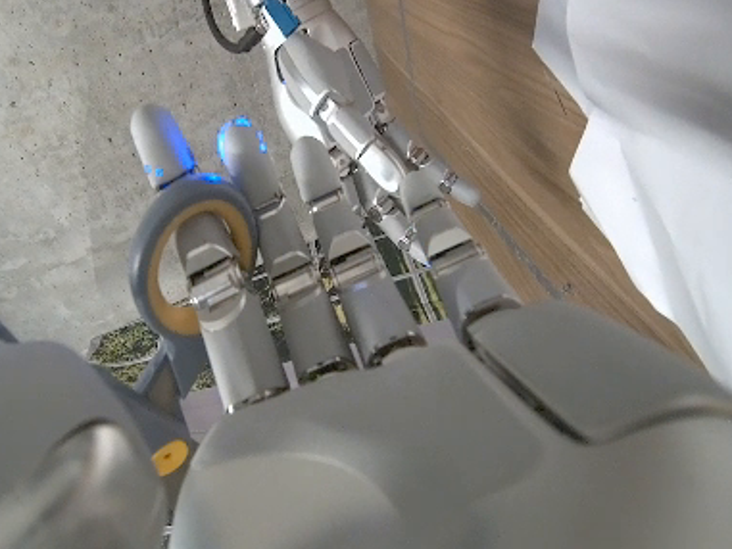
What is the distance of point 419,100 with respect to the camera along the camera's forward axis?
71.0 cm

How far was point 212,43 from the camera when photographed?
2.559ft

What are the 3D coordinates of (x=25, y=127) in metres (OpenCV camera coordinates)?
(-0.704, -0.282, 0.757)

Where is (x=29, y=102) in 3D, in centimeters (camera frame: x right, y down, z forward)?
(-67.3, -32.0, 73.2)

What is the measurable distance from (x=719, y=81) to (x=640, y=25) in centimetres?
5.4

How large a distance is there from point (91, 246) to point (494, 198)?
933mm

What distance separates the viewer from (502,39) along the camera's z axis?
1.356 ft

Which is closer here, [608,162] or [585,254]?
[608,162]

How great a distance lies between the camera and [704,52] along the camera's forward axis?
0.24 meters

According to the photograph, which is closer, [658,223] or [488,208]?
[658,223]

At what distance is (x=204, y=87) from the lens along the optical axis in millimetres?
825

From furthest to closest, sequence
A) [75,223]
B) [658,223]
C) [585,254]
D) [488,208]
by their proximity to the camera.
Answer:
[75,223] > [488,208] > [585,254] > [658,223]

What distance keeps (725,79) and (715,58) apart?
0.01 meters

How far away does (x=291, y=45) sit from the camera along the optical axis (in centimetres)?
27.1

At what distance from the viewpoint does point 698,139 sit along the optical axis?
25.5 cm

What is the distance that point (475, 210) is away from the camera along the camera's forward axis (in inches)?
24.88

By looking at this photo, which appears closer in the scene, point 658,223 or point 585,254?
point 658,223

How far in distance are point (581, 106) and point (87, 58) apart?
0.83 meters

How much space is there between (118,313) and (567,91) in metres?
1.17

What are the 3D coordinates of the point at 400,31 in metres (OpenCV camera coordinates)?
(0.048, -0.351, 0.690)

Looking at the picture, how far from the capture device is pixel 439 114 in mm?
642

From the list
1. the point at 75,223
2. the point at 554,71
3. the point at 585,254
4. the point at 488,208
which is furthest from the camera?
the point at 75,223

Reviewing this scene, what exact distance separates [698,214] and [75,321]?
4.274 ft
